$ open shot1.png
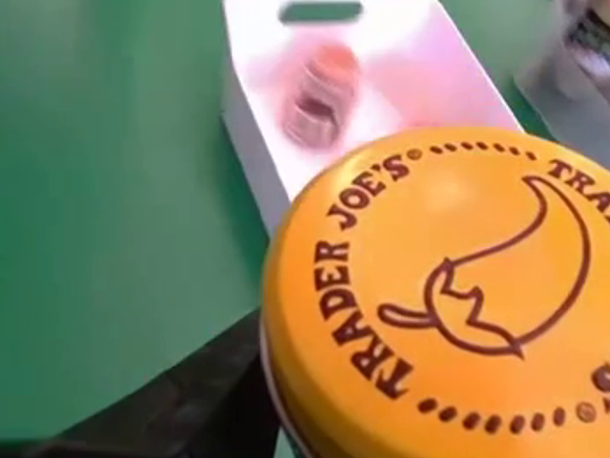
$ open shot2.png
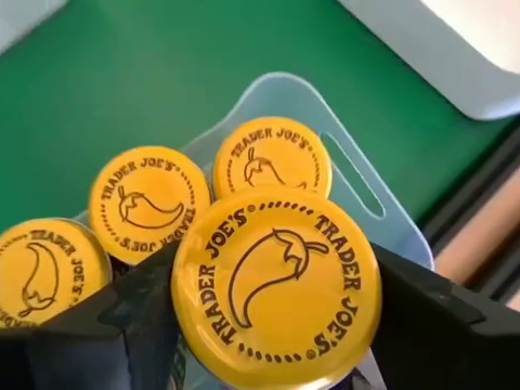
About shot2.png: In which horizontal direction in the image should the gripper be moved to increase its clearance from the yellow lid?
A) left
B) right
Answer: B
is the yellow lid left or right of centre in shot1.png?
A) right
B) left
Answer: A
